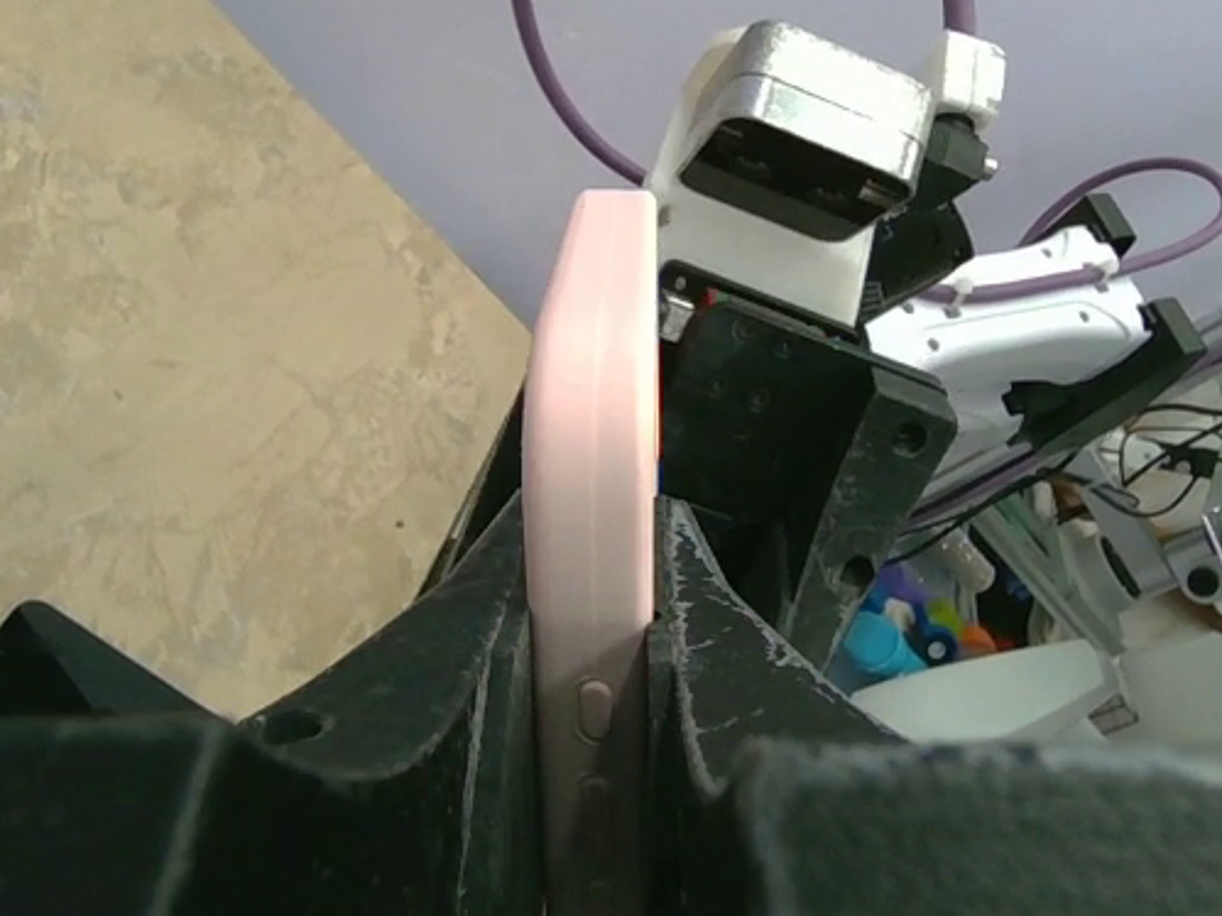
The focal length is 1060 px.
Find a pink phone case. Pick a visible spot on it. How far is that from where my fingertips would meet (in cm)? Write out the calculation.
Where the fingertips would meet: at (603, 515), depth ≈ 14.8 cm
Pink phone case: at (588, 400), depth ≈ 10.4 cm
Ahead = object depth − fingertip depth = 10.4 − 14.8 = -4.4 cm
Right of the fingertips ≈ 0.1 cm
Down from the fingertips ≈ -1.9 cm
Distance = √(ahead² + right² + down²) = √((-4.4)² + 0.1² + (-1.9)²) = 4.8 cm
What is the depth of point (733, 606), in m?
0.10
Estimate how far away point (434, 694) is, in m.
0.08
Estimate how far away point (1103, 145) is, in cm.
72.5
